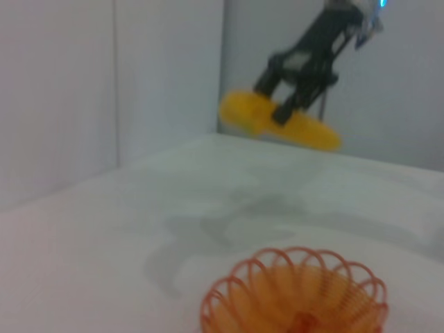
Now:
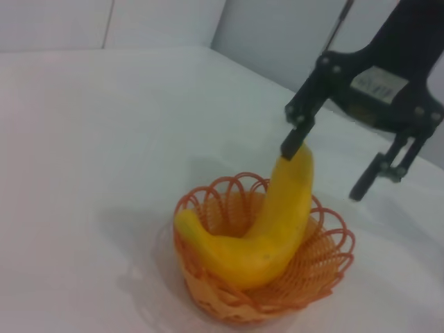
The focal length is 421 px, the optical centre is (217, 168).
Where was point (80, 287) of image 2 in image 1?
out of view
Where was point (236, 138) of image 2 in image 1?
[256, 212]
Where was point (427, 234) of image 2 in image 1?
out of view
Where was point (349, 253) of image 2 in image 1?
[386, 304]
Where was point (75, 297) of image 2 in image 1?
out of view
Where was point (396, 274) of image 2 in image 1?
out of view
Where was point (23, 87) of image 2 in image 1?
[52, 228]
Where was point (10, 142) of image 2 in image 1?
[48, 284]
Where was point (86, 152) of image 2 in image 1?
[117, 272]
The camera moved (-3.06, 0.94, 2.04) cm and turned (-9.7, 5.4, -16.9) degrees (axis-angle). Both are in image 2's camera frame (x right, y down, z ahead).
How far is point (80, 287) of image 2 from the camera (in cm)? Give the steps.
Same point in image 1: out of view, so can't triangulate
Depth ≈ 26.6 cm
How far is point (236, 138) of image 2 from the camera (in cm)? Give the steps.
Same point in image 1: (256, 212)
Lens distortion: small
Corrected for the turn = (256, 212) rotated by (9.7, -5.4, 16.9) degrees = (213, 145)
Disparity in x = 213 − 236 = -23 px
Pixels from centre = 213 − 217 = -4 px
Depth = (focal length × move right − pixels from centre × move ahead) / disparity = (421 × (-3.06) − (-4) × 2.04) / (-23) = (-1288.26 − (-8.16)) / (-23) = -1280.1 / (-23) = 55.7 cm
